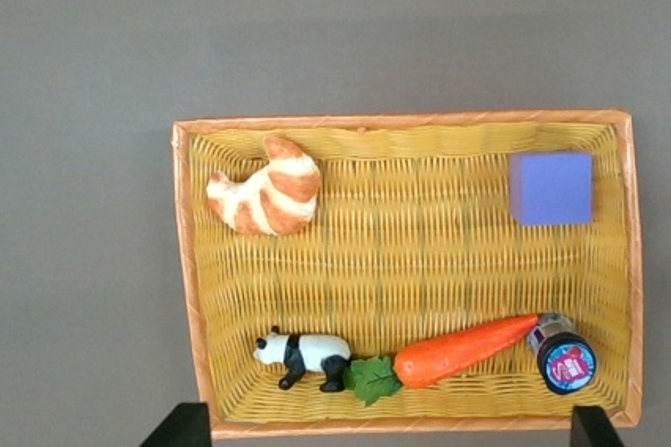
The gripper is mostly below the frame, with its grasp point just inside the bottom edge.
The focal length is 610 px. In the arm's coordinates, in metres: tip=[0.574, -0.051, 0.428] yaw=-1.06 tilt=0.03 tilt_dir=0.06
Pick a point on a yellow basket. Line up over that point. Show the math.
Yellow basket: pixel (407, 260)
Going straight down, the gripper lands at: (413, 248)
Offset right in the picture ≈ -0.007 m
Offset up in the picture ≈ -0.012 m
Picture right, in the arm's axes = (cos(yaw), sin(yaw)) = (cos(-1.06), sin(-1.06)) = (0.489, -0.872)
Picture up, in the arm's axes = (-sin(yaw), cos(yaw)) = (0.872, 0.489)
Move = offset right · picture right + offset up · picture up = -0.007 · (0.489, -0.872) + (-0.012) · (0.872, 0.489) = (-0.014, 0.000) m
Goal = tip + move = (0.574, -0.051) + (-0.014, 0.000) = (0.560, -0.051) m
Distance to move = √((-0.014)² + 0.000²) = 0.014 m
Lined up already (within 0.02 m)? 0.014 < 0.02, so yes
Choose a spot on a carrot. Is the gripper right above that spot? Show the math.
Carrot: pixel (465, 350)
Going straight down, the gripper lands at: (413, 248)
Offset right in the picture ≈ 0.047 m
Offset up in the picture ≈ -0.095 m
Picture right, in the arm's axes = (cos(yaw), sin(yaw)) = (cos(-1.06), sin(-1.06)) = (0.489, -0.872)
Picture up, in the arm's axes = (-sin(yaw), cos(yaw)) = (0.872, 0.489)
Move = offset right · picture right + offset up · picture up = 0.047 · (0.489, -0.872) + (-0.095) · (0.872, 0.489) = (-0.060, -0.087) m
Goal = tip + move = (0.574, -0.051) + (-0.060, -0.087) = (0.514, -0.138) m
Distance to move = √((-0.060)² + (-0.087)²) = 0.106 m
Lined up (within 0.02 m)? 0.106 ≥ 0.02, so no
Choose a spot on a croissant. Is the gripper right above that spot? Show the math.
Croissant: pixel (266, 186)
Going straight down, the gripper lands at: (413, 248)
Offset right in the picture ≈ -0.126 m
Offset up in the picture ≈ 0.063 m
Picture right, in the arm's axes = (cos(yaw), sin(yaw)) = (cos(-1.06), sin(-1.06)) = (0.489, -0.872)
Picture up, in the arm's axes = (-sin(yaw), cos(yaw)) = (0.872, 0.489)
Move = offset right · picture right + offset up · picture up = -0.126 · (0.489, -0.872) + 0.063 · (0.872, 0.489) = (-0.007, 0.141) m
Goal = tip + move = (0.574, -0.051) + (-0.007, 0.141) = (0.567, 0.090) m
Distance to move = √((-0.007)² + 0.141²) = 0.141 m
Lined up (within 0.02 m)? 0.141 ≥ 0.02, so no
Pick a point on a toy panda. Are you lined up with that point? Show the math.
Toy panda: pixel (298, 353)
Going straight down, the gripper lands at: (413, 248)
Offset right in the picture ≈ -0.110 m
Offset up in the picture ≈ -0.093 m
Picture right, in the arm's axes = (cos(yaw), sin(yaw)) = (cos(-1.06), sin(-1.06)) = (0.489, -0.872)
Picture up, in the arm's axes = (-sin(yaw), cos(yaw)) = (0.872, 0.489)
Move = offset right · picture right + offset up · picture up = -0.110 · (0.489, -0.872) + (-0.093) · (0.872, 0.489) = (-0.135, 0.050) m
Goal = tip + move = (0.574, -0.051) + (-0.135, 0.050) = (0.439, -0.001) m
Distance to move = √((-0.135)² + 0.050²) = 0.144 m
Lined up (within 0.02 m)? 0.144 ≥ 0.02, so no
